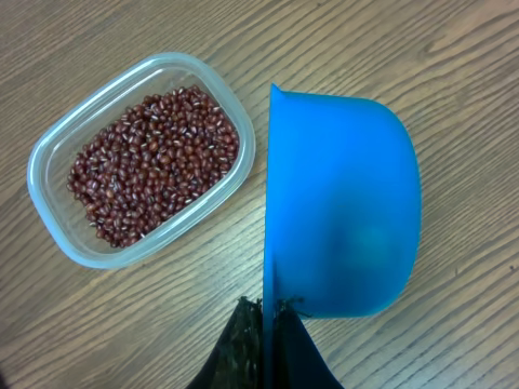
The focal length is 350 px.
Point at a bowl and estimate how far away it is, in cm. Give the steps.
Location: (170, 70)
Edges: (47, 229), (234, 94)
Apparent span = √((234 − 47)² + (229 − 94)²) = 231 px
Physical span ≈ 16.2 cm
Depth = focal length × physical span / apparent span = 350 × 16.2 / 231 = 24.5 cm
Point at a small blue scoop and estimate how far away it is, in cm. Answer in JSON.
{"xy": [343, 217], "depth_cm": 9.5}
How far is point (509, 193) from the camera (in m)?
0.288
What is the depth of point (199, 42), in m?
0.328
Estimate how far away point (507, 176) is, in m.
0.289
